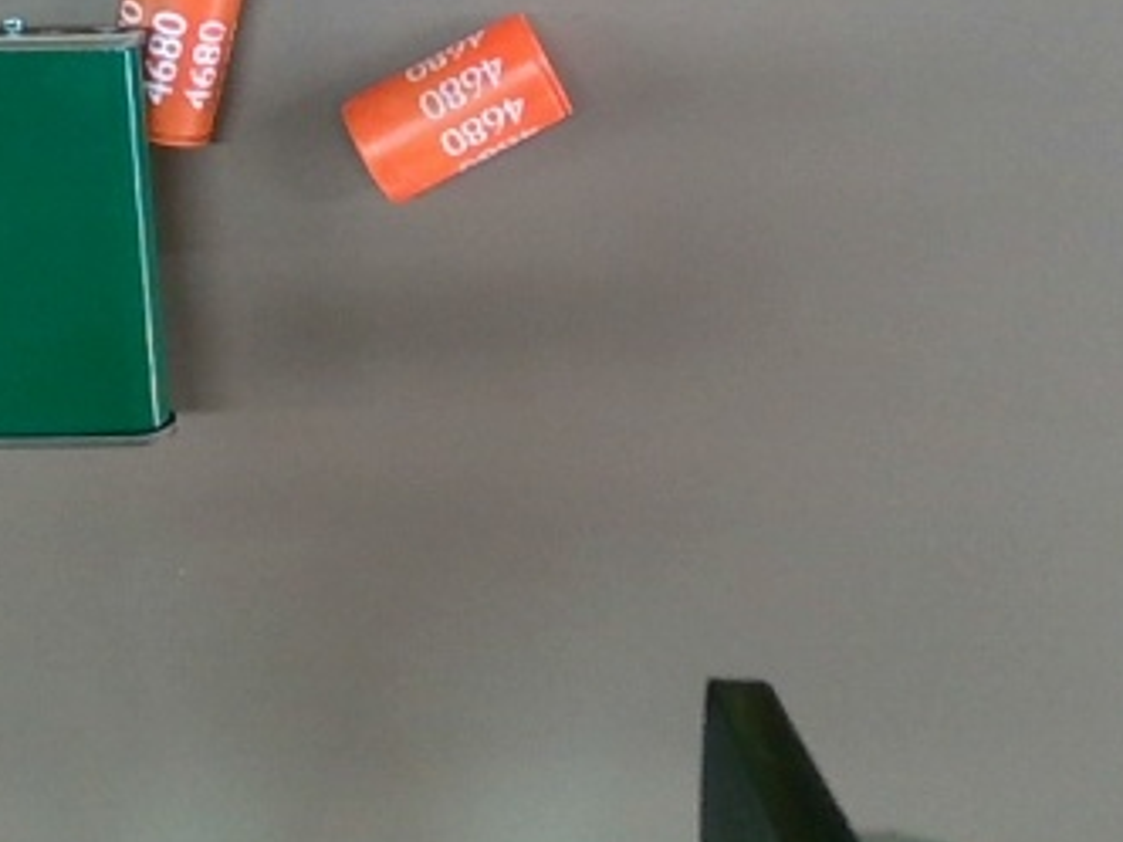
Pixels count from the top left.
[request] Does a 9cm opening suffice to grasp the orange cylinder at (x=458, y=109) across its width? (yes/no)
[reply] yes
